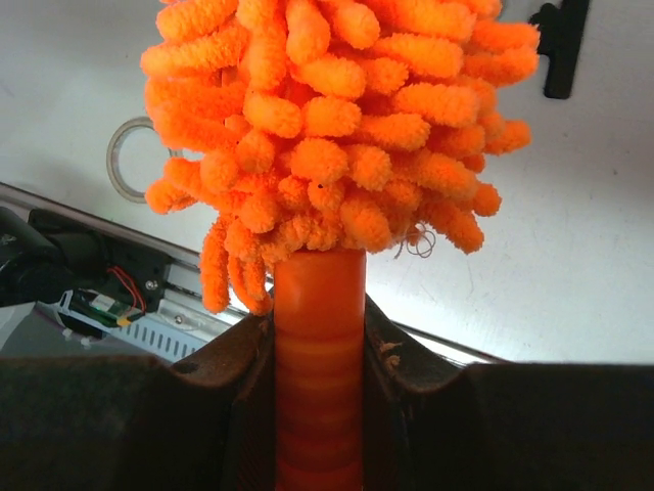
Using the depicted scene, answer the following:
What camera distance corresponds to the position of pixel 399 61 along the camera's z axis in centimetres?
9.0

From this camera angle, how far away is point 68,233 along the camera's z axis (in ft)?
1.438

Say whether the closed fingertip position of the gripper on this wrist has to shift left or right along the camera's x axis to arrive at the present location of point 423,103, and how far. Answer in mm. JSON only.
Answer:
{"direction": "right", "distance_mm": 23}

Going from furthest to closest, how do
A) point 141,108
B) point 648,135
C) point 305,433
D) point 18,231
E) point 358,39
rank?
1. point 141,108
2. point 18,231
3. point 648,135
4. point 305,433
5. point 358,39

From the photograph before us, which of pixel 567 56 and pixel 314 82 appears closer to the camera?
pixel 314 82

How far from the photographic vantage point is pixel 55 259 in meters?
0.376

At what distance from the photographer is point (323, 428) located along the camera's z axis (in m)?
0.107

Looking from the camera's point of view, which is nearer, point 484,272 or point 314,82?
point 314,82

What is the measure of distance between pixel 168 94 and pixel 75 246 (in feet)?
1.322

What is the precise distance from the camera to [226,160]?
0.284ft

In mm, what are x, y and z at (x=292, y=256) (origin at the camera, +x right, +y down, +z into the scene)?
(-8, 2, 102)

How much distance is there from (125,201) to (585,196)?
47.0 centimetres

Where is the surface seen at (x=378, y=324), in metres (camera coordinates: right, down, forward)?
(0.015, 0.021, 0.113)

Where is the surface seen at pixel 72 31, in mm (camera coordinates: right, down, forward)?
(-292, -251, 461)

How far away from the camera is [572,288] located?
1.162 ft

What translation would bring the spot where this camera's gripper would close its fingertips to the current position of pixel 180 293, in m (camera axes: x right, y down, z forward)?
(-0.163, 0.031, 0.308)

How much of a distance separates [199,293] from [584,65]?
0.426m

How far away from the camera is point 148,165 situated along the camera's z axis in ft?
1.478

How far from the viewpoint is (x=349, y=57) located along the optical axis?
90 mm

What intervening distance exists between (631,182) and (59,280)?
1.715 ft

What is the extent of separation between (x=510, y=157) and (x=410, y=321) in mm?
176

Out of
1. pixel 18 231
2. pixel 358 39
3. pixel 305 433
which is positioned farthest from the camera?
pixel 18 231

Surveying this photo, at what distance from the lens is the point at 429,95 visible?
8.9 cm

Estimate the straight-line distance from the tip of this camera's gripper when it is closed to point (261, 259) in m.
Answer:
0.051

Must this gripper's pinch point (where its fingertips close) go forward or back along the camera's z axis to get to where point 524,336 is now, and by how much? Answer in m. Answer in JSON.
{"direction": "forward", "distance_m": 0.218}

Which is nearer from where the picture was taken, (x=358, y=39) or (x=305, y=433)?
(x=358, y=39)

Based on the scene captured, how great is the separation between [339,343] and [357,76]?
64 millimetres
